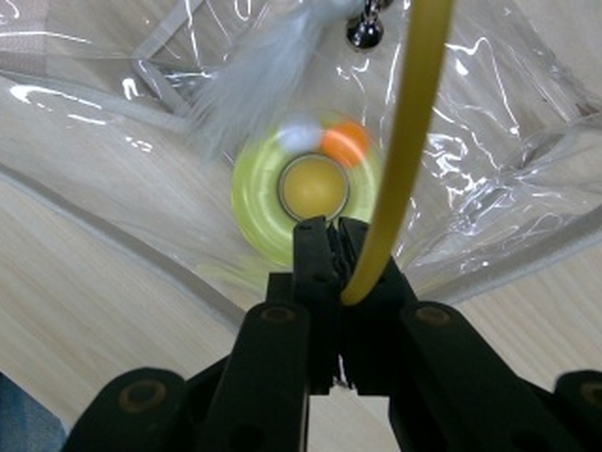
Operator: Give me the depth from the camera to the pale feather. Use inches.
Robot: 10.7
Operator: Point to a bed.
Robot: not in this picture
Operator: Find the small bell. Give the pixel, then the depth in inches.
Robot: (364, 32), 10.4 inches
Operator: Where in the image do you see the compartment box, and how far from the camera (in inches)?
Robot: not found
